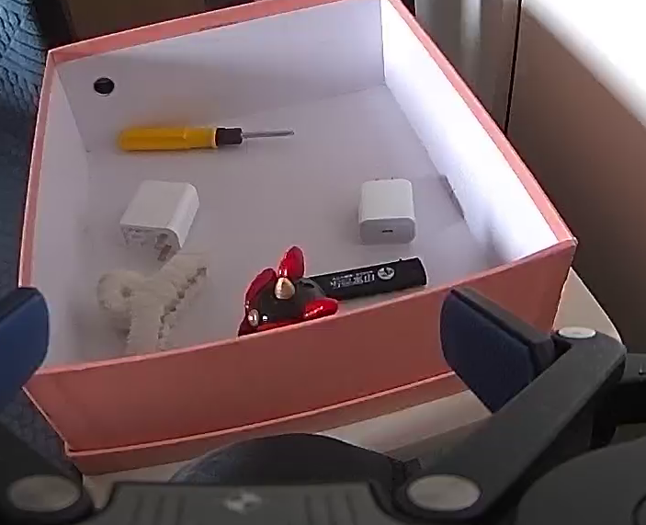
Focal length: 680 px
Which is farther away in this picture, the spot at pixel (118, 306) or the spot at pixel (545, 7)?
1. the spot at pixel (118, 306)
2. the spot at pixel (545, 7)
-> 2
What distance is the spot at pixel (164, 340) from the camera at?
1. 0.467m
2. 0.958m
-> 1
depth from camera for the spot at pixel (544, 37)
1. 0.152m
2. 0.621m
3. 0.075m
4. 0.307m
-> 2
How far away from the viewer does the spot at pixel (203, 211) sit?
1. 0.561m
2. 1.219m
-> 1
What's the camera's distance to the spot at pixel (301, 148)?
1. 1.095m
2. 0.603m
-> 2
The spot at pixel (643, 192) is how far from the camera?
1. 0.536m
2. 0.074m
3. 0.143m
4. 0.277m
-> 1
